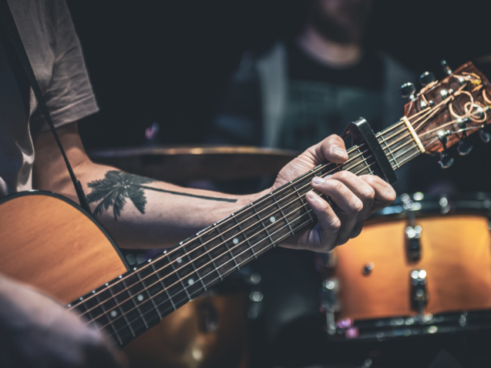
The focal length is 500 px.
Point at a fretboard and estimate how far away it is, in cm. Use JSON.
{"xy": [223, 249], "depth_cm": 56.7}
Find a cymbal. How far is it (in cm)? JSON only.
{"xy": [196, 162], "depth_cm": 86.6}
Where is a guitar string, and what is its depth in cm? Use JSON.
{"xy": [351, 150], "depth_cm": 60.9}
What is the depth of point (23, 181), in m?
0.626
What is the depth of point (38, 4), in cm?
65.0
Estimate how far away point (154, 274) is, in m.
0.547
